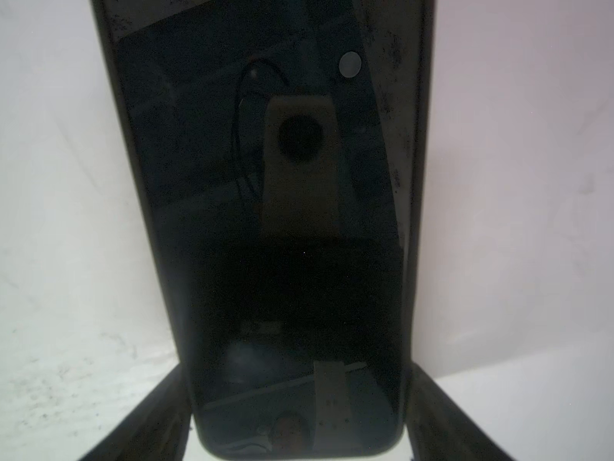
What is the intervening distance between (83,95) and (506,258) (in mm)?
130

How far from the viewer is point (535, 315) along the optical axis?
93 millimetres

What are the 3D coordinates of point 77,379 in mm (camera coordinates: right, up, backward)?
(-86, -52, -91)

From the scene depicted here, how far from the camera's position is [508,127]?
0.073 metres

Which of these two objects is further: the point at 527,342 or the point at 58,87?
the point at 527,342

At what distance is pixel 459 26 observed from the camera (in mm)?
66

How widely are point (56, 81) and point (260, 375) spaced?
96 mm

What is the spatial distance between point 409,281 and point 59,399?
0.439ft

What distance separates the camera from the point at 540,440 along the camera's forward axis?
111 millimetres

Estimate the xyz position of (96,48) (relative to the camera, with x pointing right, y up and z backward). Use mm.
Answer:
(-53, 43, -62)

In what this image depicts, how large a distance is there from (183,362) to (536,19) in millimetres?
130

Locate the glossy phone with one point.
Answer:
(280, 279)

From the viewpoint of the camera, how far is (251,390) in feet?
0.275

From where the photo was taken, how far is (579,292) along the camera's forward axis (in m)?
0.090

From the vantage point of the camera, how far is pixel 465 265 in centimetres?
8.5

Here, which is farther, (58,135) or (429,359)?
(429,359)

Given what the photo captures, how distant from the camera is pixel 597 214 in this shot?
82 mm
